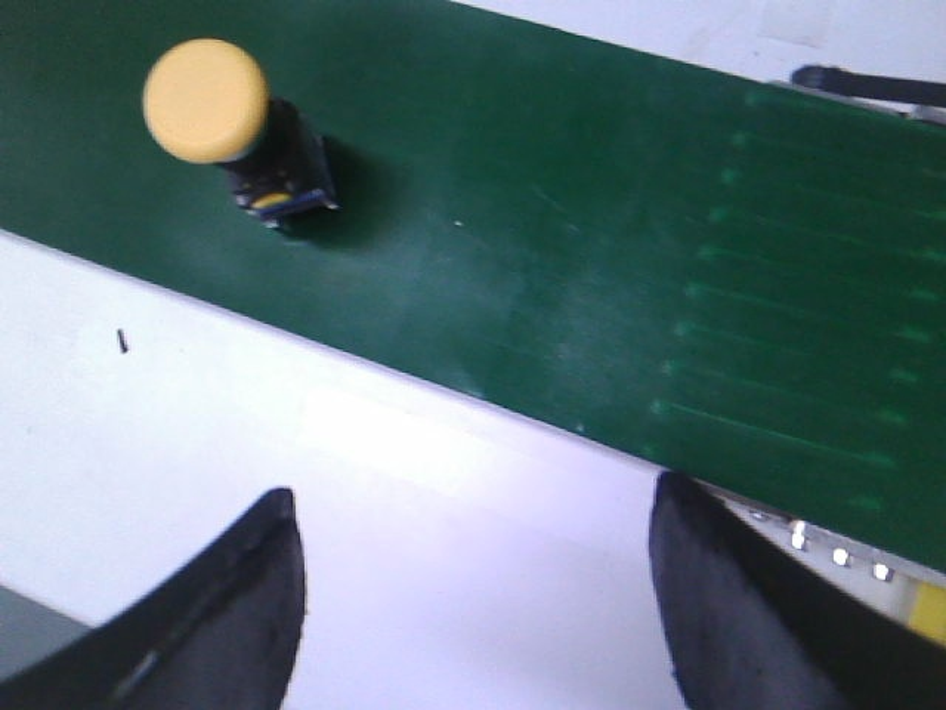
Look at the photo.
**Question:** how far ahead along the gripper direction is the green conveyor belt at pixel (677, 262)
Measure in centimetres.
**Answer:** 16.5 centimetres

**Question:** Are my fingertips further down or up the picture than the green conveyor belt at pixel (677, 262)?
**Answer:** down

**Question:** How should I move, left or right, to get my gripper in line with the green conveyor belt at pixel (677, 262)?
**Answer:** right

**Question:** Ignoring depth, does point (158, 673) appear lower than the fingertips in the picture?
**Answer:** yes

